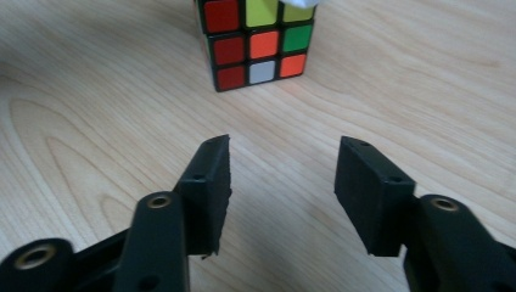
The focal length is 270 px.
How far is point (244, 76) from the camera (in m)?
0.147
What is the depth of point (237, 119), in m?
0.146
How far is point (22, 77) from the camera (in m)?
0.160
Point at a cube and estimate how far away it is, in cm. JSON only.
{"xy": [254, 31], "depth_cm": 12.7}
